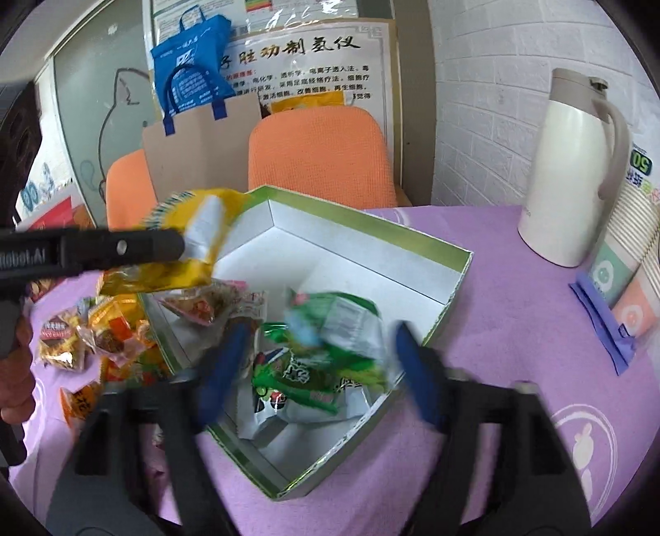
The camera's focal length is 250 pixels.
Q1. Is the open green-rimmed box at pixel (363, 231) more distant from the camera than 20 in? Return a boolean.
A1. false

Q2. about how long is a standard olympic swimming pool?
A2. an olympic swimming pool is 50 metres long.

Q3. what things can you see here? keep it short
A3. open box, snack-like packets, gripper jaws, orange chairs, jug, paper cups, bags, framed sign

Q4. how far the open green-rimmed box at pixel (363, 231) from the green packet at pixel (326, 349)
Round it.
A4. 6 in

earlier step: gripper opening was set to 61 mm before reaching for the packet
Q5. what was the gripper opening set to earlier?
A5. it was set to 61 mm.

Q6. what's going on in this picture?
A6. a gripper with blue-tipped jaws is over an open box with some packets in it, while another robot arm on the left is by a yellow packet.

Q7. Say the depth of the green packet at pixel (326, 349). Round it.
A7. 5 in

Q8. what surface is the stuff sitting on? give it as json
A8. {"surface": "table with a purple cover"}

